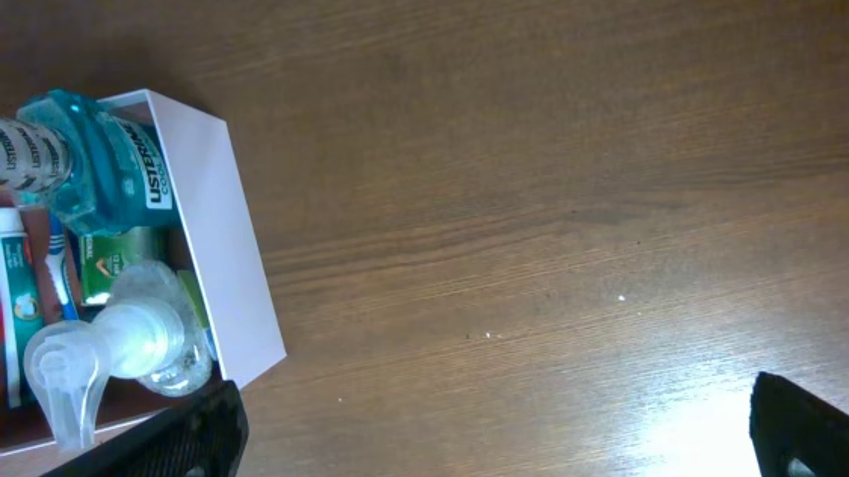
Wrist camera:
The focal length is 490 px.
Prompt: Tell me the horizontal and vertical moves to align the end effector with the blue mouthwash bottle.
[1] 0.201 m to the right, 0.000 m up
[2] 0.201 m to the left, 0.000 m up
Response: [2]

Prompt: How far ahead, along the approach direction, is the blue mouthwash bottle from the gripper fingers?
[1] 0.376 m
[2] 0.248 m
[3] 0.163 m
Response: [3]

